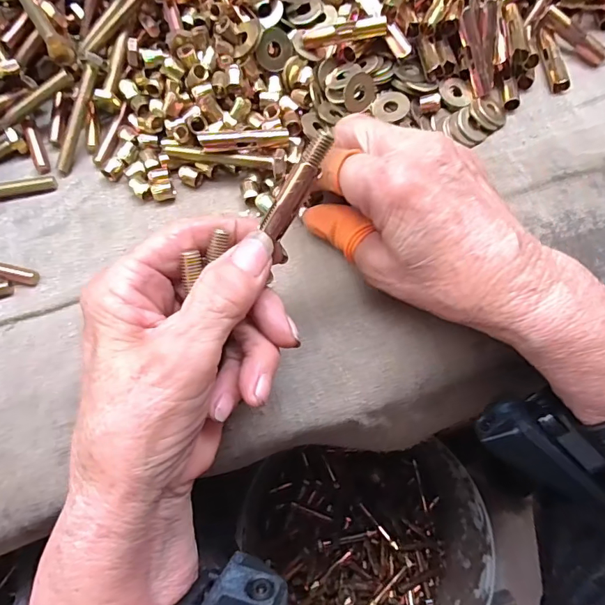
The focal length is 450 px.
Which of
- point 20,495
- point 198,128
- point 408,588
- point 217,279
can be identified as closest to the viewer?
point 217,279

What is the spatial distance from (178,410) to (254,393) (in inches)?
1.26

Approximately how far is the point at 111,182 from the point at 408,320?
179 mm

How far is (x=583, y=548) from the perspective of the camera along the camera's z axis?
0.956ft

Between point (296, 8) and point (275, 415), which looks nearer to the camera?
point (275, 415)

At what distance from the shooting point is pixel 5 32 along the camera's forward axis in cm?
23.9

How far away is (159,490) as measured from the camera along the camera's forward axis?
15.4cm

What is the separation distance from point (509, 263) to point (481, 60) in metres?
0.150

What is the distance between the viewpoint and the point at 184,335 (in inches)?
5.66

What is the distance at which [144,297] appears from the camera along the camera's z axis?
16.0cm

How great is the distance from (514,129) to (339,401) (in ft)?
0.632

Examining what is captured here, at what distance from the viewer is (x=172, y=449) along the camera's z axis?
0.486 feet

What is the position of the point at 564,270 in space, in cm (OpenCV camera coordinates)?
(10.9, -1.3, 18.5)

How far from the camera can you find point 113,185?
0.249 meters

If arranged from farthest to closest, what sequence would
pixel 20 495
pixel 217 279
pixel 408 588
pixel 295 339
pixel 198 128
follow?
1. pixel 408 588
2. pixel 198 128
3. pixel 20 495
4. pixel 295 339
5. pixel 217 279

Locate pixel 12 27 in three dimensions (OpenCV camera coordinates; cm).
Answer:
(-15.7, -14.9, 24.1)

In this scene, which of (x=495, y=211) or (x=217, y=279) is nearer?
(x=217, y=279)

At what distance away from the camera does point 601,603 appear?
0.278 meters

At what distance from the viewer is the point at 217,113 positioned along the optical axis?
0.244m

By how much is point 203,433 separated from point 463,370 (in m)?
0.134

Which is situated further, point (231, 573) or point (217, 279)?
point (231, 573)

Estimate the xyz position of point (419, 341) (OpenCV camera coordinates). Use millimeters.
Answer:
(58, 19, 220)

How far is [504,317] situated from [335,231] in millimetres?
85
